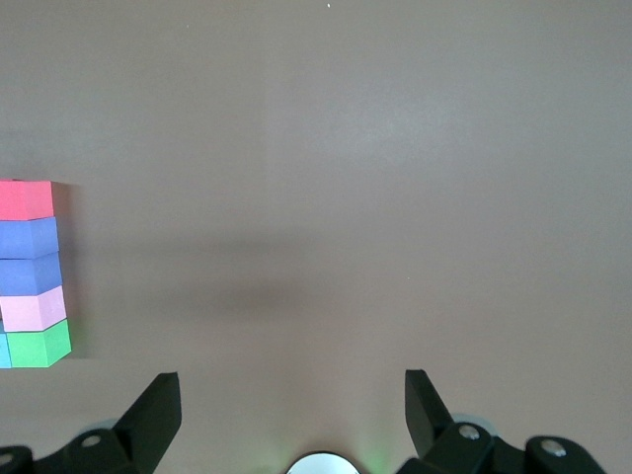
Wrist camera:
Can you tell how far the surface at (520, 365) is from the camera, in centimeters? 67.6 cm
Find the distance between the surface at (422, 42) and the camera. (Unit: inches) 23.2 in
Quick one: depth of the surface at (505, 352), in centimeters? 67.3 cm
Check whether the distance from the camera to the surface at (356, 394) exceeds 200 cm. No
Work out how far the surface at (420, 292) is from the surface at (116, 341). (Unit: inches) 21.5 in
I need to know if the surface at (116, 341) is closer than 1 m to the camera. Yes
